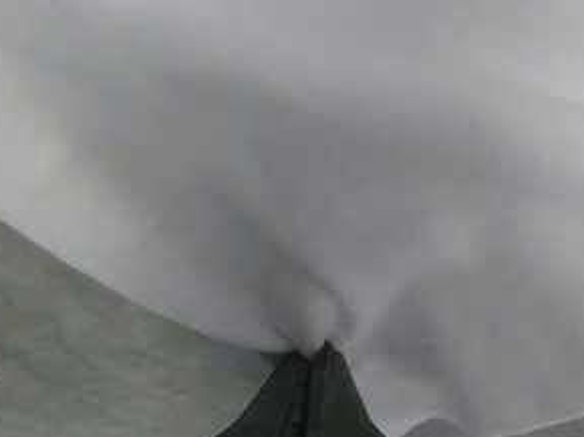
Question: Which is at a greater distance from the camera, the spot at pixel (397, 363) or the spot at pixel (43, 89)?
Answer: the spot at pixel (397, 363)

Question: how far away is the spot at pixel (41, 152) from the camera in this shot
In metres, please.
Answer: 0.110 m

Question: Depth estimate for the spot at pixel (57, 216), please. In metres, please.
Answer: 0.117 m

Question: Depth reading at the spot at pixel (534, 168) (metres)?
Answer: 0.126 m

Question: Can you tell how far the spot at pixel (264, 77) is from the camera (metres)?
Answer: 0.108 m

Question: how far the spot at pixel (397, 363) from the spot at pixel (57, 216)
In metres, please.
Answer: 0.070 m

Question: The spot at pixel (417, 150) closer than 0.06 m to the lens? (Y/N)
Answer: N

